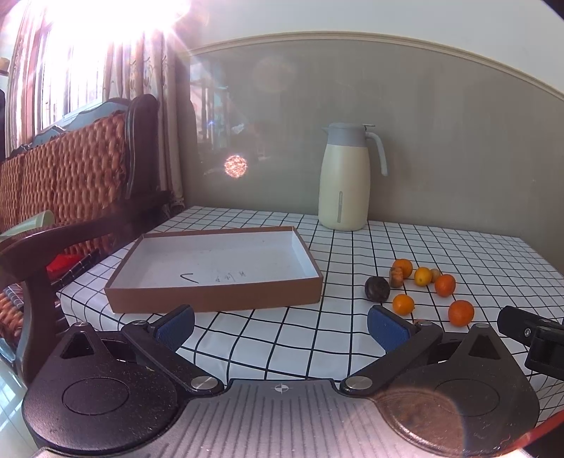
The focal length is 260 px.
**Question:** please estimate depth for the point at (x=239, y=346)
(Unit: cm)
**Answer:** Around 30.8 cm.

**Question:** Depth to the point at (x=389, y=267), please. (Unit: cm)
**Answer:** Approximately 49.6 cm.

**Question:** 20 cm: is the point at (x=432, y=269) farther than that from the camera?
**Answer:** yes

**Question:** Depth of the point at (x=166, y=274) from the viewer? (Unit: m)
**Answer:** Approximately 0.457 m.

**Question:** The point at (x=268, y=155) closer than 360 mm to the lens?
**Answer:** no

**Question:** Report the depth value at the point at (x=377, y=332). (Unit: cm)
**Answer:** It's 12.2 cm away.

